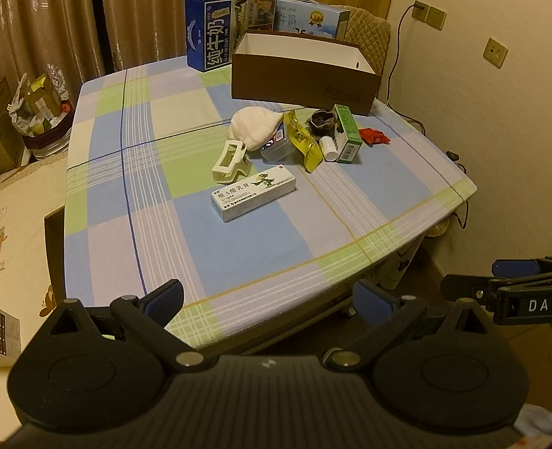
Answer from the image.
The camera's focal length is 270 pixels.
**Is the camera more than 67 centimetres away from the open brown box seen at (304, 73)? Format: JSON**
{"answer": false}

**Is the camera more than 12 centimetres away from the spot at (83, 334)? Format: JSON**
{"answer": false}

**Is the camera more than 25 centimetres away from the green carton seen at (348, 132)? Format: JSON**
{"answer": true}

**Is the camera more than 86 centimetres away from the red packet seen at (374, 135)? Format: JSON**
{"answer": false}

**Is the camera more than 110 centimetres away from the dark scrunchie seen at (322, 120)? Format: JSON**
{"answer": false}

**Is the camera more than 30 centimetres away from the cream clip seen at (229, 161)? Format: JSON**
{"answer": true}

